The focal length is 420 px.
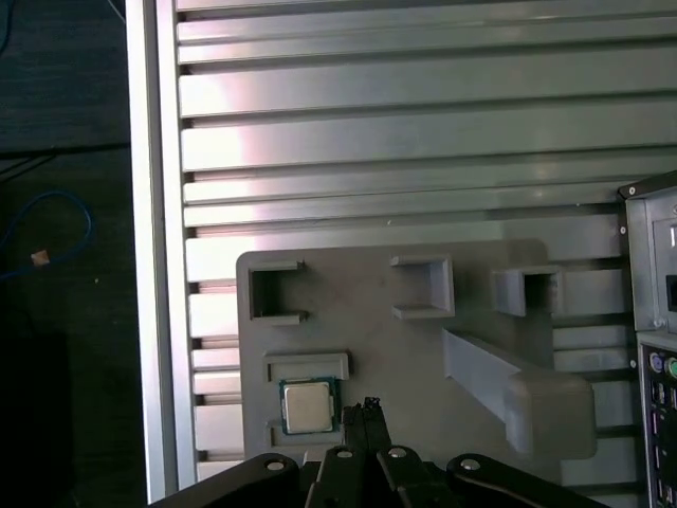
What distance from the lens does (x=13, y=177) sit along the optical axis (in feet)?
3.881

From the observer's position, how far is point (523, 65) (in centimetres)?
30.2

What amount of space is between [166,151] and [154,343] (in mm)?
139

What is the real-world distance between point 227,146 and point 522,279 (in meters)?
0.219

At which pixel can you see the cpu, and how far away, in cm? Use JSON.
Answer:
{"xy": [308, 406], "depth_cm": 27.5}

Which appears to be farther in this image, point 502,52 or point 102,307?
point 102,307

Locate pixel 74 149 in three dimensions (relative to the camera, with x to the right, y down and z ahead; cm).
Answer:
(-69.7, -28.9, 109.1)

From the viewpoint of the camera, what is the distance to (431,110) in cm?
30.2

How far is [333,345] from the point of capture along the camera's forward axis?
290 mm

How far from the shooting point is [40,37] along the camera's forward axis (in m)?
1.200

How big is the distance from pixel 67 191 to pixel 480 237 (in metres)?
1.262

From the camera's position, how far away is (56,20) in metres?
1.201

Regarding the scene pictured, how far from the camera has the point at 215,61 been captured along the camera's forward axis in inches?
12.07

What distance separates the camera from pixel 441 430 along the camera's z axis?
0.288 metres

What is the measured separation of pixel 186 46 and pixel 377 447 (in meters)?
0.307

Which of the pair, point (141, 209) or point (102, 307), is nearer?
point (141, 209)

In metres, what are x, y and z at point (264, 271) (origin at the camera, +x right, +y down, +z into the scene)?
(-0.050, 0.008, 0.282)
